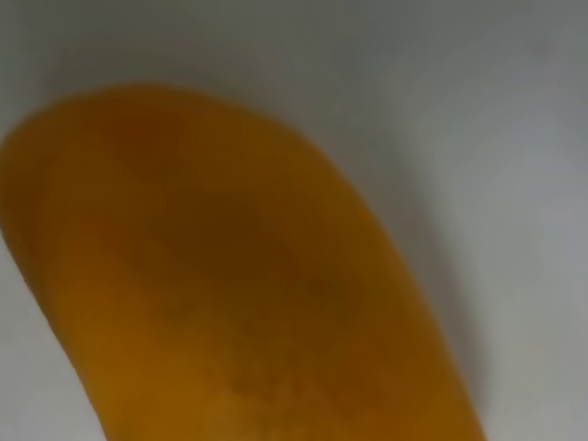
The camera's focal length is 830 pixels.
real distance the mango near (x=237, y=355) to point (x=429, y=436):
3.6 cm.
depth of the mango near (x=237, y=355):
12.6 cm.
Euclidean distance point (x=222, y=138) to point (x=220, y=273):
2.3 cm.
